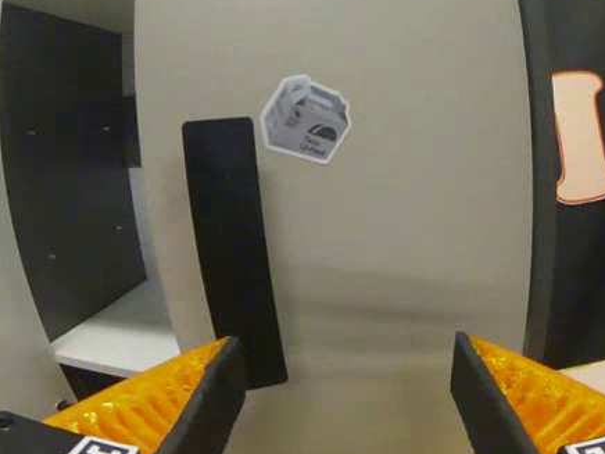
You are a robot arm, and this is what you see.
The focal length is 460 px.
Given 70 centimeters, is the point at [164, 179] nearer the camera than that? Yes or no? Yes
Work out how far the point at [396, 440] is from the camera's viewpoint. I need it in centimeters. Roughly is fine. Around 35 centimeters
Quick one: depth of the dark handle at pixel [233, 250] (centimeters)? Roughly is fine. Around 24 centimeters
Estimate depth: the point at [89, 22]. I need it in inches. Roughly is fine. Around 19 inches
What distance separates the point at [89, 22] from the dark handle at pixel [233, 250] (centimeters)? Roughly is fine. Around 48 centimeters
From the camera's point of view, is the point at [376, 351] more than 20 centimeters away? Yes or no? Yes
